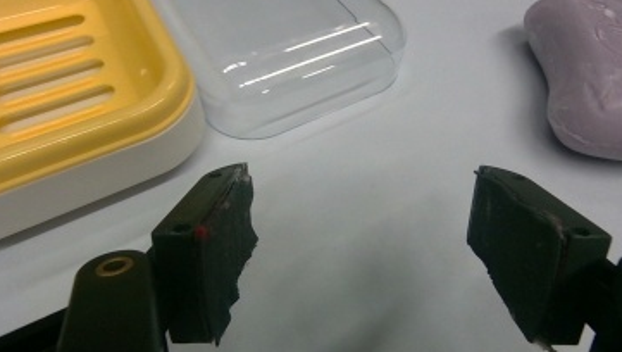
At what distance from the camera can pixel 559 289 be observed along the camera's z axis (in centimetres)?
6.6

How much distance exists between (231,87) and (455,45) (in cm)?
11.5

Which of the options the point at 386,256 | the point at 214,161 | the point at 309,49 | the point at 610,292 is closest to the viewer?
the point at 610,292

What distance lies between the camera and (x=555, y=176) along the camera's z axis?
0.146 metres

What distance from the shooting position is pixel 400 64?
0.588ft

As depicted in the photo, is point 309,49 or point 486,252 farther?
point 309,49

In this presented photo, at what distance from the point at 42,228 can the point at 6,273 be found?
0.053ft

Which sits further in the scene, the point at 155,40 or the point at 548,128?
the point at 548,128

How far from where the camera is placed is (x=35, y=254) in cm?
12.5

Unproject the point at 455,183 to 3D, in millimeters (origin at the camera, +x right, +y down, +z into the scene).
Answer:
(56, 3, 143)

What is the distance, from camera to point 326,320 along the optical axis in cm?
11.5

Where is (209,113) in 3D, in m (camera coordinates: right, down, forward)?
(-0.041, -0.026, 0.155)

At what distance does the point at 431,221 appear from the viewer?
0.439 feet

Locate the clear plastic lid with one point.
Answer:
[276, 45]

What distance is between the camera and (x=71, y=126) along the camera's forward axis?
0.105 metres

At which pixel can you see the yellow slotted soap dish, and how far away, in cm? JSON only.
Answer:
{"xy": [55, 85], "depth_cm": 15.4}

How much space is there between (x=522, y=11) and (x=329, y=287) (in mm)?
195

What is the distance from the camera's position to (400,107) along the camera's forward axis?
0.164 meters

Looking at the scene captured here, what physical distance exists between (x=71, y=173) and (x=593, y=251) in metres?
0.128

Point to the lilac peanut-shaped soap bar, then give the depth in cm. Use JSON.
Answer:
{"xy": [609, 76], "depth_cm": 13.5}
